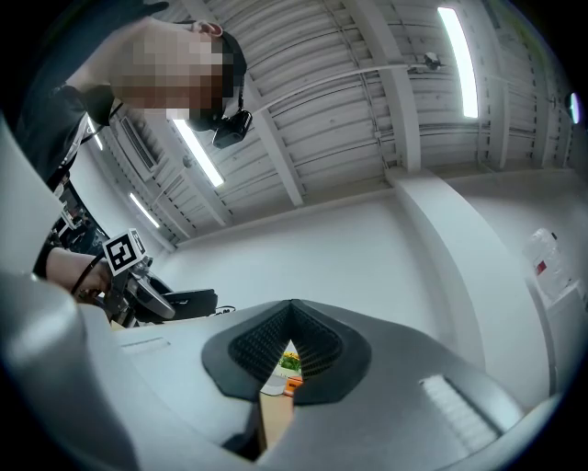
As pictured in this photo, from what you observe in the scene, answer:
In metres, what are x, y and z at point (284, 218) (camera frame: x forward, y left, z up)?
(1.889, 0.141, 0.209)

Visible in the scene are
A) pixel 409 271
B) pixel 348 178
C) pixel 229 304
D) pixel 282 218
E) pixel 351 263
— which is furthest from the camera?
pixel 282 218

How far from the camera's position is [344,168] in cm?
153.0

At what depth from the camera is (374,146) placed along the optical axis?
1269mm

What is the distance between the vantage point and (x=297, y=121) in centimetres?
126.3

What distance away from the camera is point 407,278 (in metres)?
0.811

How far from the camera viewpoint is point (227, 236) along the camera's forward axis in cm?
225.8

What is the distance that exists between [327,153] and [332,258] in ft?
3.835

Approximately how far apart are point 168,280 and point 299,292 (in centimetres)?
292.9

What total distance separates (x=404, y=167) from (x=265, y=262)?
6.249 ft

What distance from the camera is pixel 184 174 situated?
1.721m

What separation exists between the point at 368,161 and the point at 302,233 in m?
1.148

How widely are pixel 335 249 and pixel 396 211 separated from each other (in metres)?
0.761

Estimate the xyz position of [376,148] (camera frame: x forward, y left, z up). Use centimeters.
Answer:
(127.7, -91.0, 95.0)

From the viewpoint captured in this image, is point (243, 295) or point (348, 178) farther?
point (348, 178)

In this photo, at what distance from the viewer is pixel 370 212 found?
4.454 ft

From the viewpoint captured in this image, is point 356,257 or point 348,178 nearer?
point 356,257

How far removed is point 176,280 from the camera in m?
2.081

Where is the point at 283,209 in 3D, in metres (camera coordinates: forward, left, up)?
(1.882, 0.154, 0.335)

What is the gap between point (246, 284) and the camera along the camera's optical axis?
4.574ft

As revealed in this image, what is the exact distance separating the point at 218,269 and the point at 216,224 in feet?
4.005

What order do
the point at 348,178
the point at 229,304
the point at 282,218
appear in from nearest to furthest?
1. the point at 229,304
2. the point at 348,178
3. the point at 282,218

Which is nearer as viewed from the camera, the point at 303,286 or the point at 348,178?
the point at 303,286
